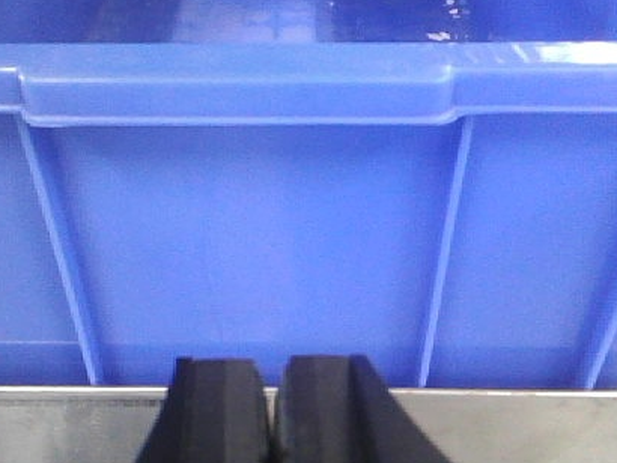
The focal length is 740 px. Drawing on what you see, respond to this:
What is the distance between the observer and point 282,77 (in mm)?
209

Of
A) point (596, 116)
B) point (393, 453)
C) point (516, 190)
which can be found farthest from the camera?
point (516, 190)

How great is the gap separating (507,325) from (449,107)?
4.66 inches

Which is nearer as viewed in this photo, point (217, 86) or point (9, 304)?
point (217, 86)

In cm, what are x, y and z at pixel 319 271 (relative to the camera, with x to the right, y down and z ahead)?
(0.5, 1.5, 28.2)

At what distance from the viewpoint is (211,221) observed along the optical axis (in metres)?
0.266

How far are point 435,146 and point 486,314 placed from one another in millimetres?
86

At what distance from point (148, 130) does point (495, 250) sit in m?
0.131

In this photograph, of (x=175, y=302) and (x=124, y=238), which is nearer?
(x=124, y=238)

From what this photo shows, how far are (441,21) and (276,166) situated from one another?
0.430 metres

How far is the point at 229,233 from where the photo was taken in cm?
26.9

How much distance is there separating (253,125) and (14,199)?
98 mm

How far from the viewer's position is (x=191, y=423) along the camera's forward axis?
9.6 centimetres

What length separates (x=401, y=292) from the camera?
28.9 cm

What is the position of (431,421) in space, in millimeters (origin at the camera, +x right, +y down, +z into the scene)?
(51, 79, 319)

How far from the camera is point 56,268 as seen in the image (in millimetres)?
280

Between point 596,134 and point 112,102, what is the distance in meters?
0.150

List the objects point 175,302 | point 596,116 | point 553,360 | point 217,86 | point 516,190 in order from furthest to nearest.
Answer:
1. point 553,360
2. point 175,302
3. point 516,190
4. point 596,116
5. point 217,86

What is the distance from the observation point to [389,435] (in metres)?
0.092

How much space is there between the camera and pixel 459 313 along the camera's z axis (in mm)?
296

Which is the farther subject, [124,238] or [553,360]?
[553,360]

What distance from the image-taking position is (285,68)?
0.693 feet

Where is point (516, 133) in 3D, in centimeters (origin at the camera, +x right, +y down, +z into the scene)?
(6.6, -3.1, 24.0)
